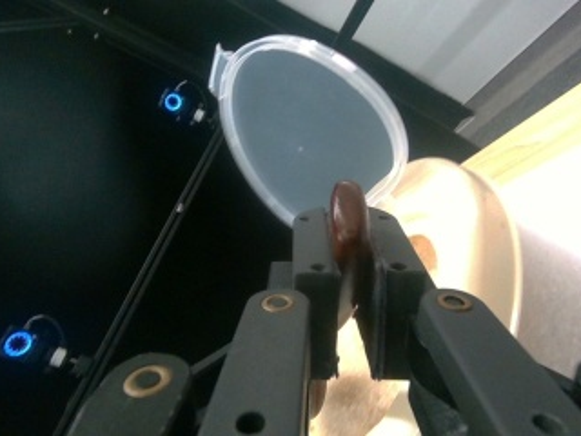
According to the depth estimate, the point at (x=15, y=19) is 128.9 centimeters from the camera.
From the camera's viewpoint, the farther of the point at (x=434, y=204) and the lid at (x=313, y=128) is the lid at (x=313, y=128).
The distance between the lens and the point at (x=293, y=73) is 21.8 centimeters.
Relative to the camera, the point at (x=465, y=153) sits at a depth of 171.3 centimeters.
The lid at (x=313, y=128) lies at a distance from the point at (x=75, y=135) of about 123.1 centimeters.
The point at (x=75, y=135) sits 124.5 centimeters from the camera.
